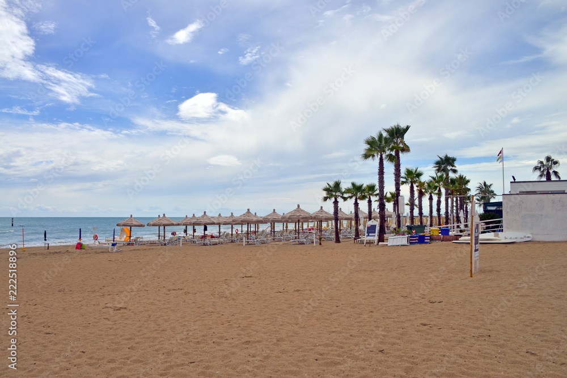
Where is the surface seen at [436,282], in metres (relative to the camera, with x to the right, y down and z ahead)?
(3.55, 2.17, 7.87)

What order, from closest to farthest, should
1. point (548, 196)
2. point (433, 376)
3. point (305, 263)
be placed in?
1. point (433, 376)
2. point (305, 263)
3. point (548, 196)

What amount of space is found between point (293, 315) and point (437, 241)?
15.5 meters

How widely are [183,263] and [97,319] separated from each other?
7.41 m

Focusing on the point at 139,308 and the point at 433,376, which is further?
the point at 139,308

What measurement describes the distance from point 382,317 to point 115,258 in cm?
1452

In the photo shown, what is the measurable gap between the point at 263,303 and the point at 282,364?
2.78m

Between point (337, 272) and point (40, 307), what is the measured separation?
23.4 ft

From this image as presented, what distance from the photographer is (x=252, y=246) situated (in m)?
21.6

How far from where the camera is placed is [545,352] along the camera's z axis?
3.93 m

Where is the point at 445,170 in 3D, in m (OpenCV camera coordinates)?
(16.59, -1.86, 34.84)

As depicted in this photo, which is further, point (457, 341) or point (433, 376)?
point (457, 341)

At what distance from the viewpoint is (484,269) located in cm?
905

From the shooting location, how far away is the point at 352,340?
14.9ft

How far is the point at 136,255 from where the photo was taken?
56.6 feet

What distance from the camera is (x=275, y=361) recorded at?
3.99 metres

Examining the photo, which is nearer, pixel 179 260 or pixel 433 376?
pixel 433 376

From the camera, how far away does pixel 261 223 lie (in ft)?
88.1

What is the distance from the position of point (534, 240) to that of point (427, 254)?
6.73 metres

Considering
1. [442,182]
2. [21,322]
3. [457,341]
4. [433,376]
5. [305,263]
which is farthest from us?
[442,182]

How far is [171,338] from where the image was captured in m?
4.85

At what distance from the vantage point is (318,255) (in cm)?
1472

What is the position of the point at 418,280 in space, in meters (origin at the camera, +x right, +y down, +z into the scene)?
(3.28, 2.21, 8.24)
